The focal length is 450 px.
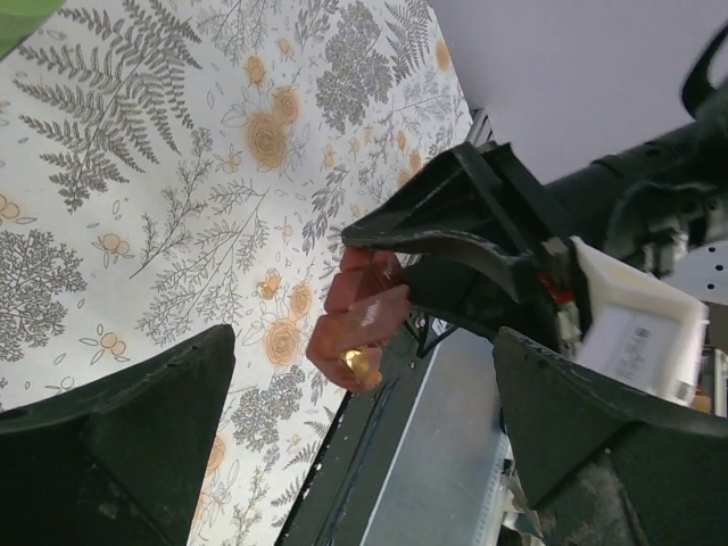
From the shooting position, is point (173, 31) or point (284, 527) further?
point (284, 527)

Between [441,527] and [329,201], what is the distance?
508mm

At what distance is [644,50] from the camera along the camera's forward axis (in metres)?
0.580

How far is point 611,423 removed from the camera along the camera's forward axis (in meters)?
0.076

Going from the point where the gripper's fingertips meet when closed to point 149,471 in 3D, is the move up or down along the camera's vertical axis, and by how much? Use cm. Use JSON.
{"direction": "down", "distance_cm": 2.2}

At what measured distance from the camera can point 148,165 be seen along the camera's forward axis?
29.1cm

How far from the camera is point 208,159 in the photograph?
1.071 feet

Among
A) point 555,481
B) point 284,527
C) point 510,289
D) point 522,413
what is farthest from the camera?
point 284,527

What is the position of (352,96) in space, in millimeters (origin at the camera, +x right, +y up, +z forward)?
(-14, 188, 459)

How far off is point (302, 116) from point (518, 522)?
37.30 inches

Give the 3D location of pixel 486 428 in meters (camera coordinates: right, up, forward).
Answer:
(0.210, -0.263, 0.768)

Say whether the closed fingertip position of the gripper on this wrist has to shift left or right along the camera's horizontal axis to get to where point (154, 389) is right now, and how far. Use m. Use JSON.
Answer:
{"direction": "left", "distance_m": 0.043}

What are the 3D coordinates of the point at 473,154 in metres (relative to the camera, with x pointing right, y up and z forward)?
(0.054, 0.061, 0.220)

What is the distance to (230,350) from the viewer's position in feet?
0.483

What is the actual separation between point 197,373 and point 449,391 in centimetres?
57.5

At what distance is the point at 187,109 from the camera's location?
31.1cm

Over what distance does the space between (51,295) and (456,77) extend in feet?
1.960

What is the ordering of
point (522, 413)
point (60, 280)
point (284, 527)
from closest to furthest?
1. point (522, 413)
2. point (60, 280)
3. point (284, 527)

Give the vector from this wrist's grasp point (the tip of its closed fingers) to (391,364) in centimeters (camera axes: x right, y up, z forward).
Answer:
(3.3, -8.4, 37.4)

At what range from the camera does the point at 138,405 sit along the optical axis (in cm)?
8.7

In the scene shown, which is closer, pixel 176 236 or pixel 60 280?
pixel 60 280

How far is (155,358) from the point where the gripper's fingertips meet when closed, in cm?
6.4

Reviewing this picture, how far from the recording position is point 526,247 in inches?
6.46

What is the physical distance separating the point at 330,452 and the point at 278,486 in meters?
0.069

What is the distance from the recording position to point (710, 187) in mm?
181

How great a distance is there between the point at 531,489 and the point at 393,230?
0.488ft

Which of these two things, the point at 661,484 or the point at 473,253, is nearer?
the point at 661,484
